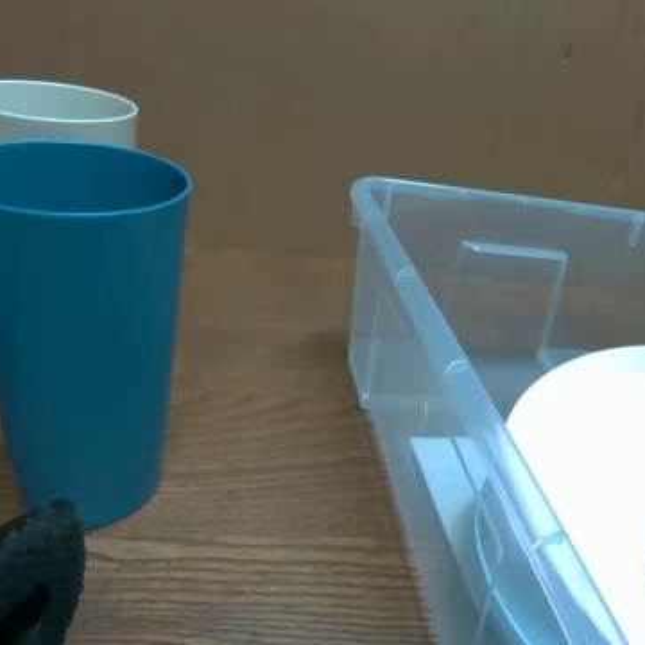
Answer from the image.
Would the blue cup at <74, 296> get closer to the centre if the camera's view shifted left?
Yes
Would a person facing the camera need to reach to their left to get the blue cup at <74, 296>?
No
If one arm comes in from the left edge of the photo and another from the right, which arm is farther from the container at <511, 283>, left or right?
Left
